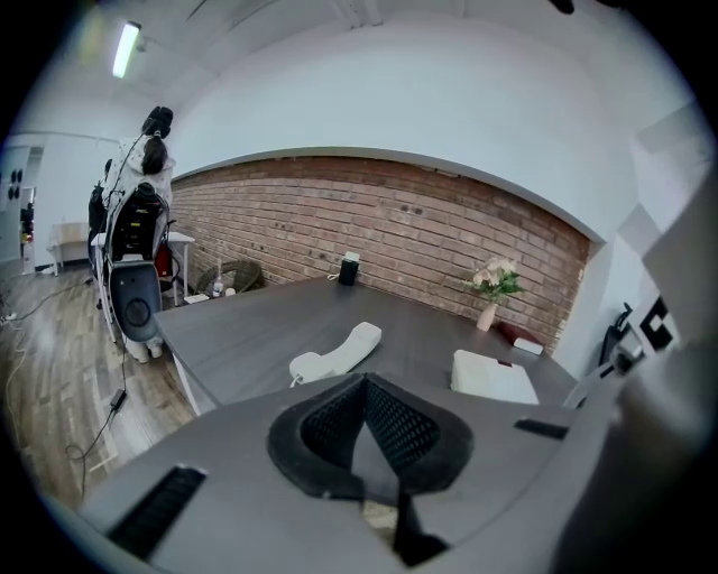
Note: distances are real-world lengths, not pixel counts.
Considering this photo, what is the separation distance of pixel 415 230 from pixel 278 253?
2.858 ft

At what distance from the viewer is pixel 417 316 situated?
0.63m

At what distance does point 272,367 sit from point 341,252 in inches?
30.60

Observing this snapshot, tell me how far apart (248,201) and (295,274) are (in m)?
0.75

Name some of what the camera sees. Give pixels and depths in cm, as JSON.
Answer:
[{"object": "table", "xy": [269, 336], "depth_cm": 29.1}]

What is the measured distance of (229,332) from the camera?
26.0cm

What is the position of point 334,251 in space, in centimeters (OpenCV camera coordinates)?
(-15.3, -20.6, 94.4)

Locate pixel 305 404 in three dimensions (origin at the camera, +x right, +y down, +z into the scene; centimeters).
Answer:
(-2.6, 5.4, 6.7)

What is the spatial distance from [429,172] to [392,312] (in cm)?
73.1

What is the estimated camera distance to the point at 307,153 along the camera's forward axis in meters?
0.81

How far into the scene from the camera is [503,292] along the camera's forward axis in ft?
1.95

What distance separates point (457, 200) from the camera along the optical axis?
2.355ft

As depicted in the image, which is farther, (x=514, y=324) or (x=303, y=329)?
(x=514, y=324)

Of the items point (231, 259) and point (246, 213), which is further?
point (231, 259)

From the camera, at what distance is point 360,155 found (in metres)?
0.75

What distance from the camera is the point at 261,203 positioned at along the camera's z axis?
1052 millimetres

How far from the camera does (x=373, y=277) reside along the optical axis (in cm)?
90.3

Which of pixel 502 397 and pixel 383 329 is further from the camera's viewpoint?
pixel 383 329
